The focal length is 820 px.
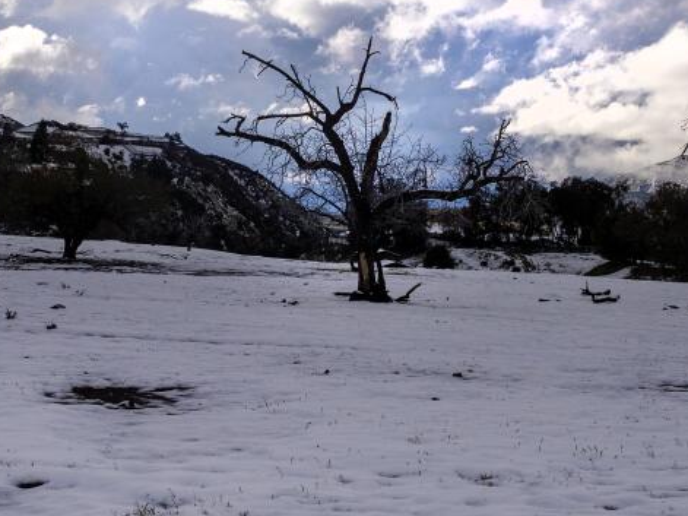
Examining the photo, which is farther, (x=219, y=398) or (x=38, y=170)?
(x=38, y=170)

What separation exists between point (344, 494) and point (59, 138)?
4408 centimetres

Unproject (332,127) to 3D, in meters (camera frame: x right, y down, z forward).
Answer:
(-0.49, -4.82, 29.63)

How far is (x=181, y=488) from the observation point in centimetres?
808

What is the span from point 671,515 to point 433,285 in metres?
31.9

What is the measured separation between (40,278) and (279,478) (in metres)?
24.5

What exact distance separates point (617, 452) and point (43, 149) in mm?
39358

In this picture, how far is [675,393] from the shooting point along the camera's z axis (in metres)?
14.3

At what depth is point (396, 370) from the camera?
15.5 meters

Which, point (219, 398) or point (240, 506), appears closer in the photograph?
point (240, 506)

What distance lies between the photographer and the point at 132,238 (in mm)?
66980

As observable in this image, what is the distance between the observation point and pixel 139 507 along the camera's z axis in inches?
291

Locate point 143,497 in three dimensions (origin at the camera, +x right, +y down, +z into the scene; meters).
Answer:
(-1.87, 2.17, 7.77)

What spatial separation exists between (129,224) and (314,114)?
19.3m

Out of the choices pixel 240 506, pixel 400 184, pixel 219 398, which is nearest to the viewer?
pixel 240 506

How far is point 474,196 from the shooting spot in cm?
3095

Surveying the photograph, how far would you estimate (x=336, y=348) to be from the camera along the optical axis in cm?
1789

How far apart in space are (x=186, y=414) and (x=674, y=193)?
63.1 meters

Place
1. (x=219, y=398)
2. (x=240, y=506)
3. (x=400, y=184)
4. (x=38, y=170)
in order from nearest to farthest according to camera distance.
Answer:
1. (x=240, y=506)
2. (x=219, y=398)
3. (x=400, y=184)
4. (x=38, y=170)

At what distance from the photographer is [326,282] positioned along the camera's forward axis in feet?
130

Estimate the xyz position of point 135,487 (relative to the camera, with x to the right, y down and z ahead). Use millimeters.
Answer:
(-2028, 2166, 8076)

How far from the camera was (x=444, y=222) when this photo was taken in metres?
33.8
